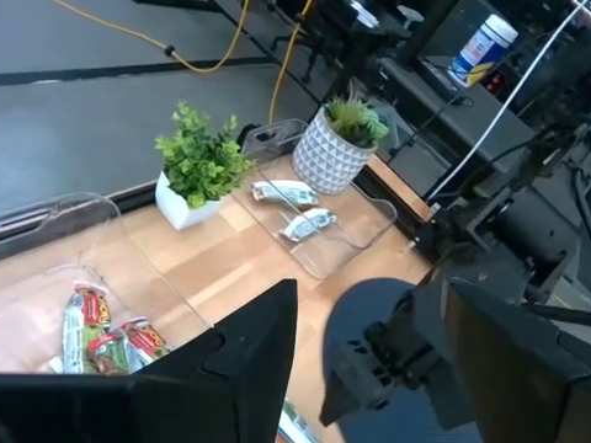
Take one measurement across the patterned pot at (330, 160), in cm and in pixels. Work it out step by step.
Real size: about 12.7 cm
Edges: (303, 136), (354, 177)
Size in pixels = sqrt((354 - 303)^2 + (177 - 136)^2) = 65 px
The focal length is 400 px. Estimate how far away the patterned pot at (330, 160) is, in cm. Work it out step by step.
Distance from the camera = focal length * real size / size in pixels = 400 * 12.7 / 65 = 78.2 cm
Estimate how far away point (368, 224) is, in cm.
82.7
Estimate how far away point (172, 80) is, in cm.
222.7
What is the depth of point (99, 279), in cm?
46.3
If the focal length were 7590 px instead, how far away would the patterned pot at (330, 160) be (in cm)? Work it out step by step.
Distance from the camera = focal length * real size / size in pixels = 7590 * 12.7 / 65 = 1483.0 cm
